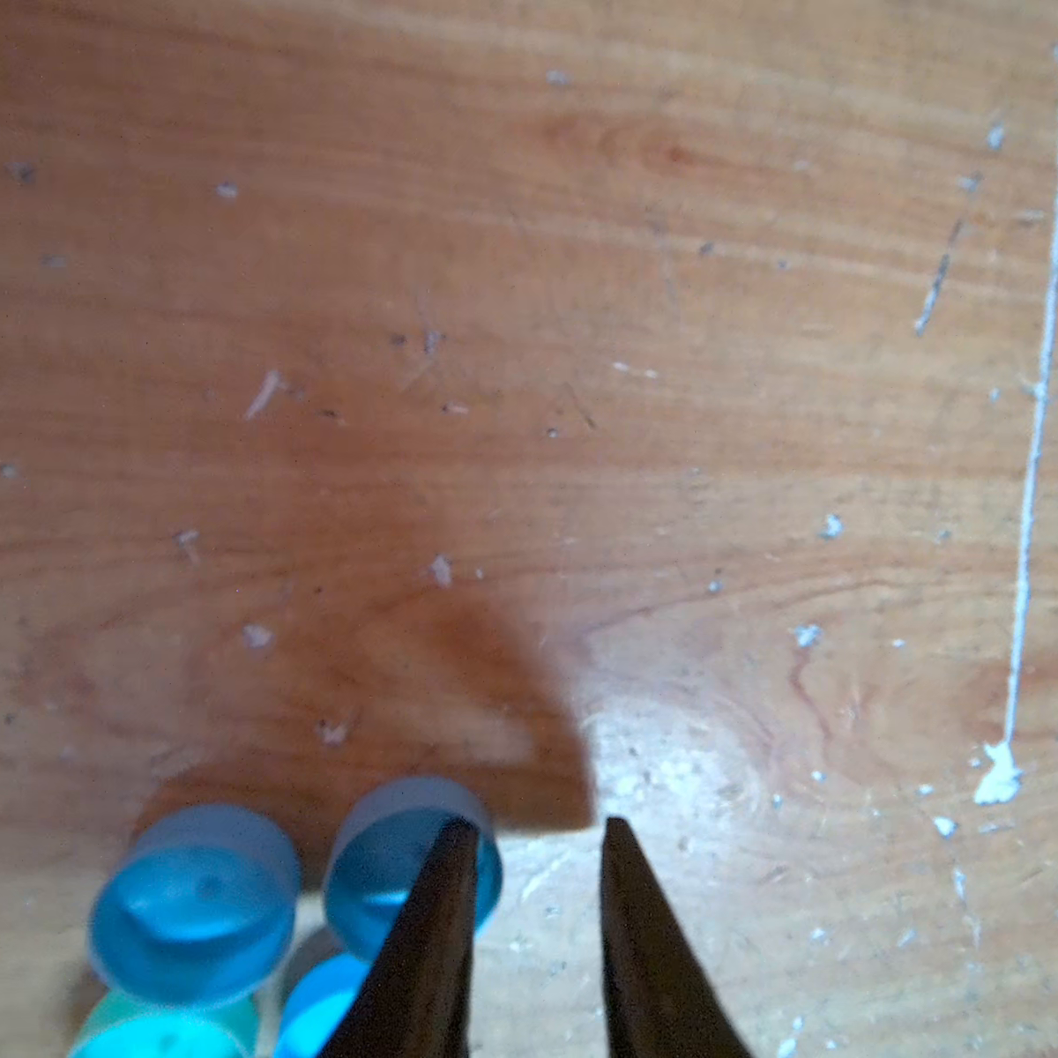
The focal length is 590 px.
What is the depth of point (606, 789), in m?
0.101
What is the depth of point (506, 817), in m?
0.098
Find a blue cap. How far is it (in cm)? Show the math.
Pixel: (191, 920)
Opposite edges: (102, 890), (292, 921)
Size in the image = √((292 - 102)² + (921 - 890)²) = 193 px
Actual size ≈ 2.6 cm
Distance = focal length × actual size / size in the image = 590 × 2.6 / 193 = 7.9 cm
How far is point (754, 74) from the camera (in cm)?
8.2
